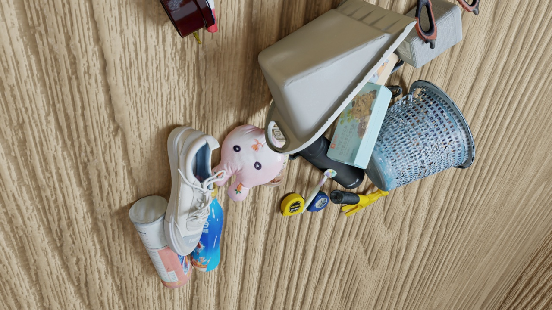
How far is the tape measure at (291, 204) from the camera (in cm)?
95.5
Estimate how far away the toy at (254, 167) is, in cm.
76.3
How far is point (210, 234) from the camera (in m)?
0.791
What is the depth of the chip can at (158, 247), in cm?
78.5
